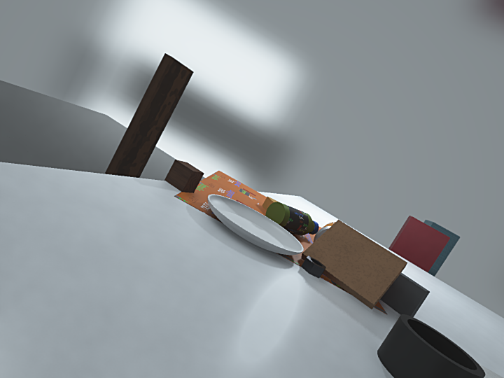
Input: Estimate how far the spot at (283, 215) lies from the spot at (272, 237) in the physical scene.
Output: ~0.086 metres
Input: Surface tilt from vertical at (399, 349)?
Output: ~0 deg
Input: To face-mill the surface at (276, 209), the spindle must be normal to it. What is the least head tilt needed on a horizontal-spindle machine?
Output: ~0 deg
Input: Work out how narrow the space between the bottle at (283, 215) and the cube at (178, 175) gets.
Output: ~0.166 metres
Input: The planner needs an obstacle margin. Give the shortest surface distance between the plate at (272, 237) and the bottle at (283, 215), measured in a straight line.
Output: ~0.032 metres
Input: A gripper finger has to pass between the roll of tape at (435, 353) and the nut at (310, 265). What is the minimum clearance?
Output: ~0.151 metres
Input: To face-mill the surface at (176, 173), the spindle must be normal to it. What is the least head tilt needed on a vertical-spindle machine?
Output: ~90 deg
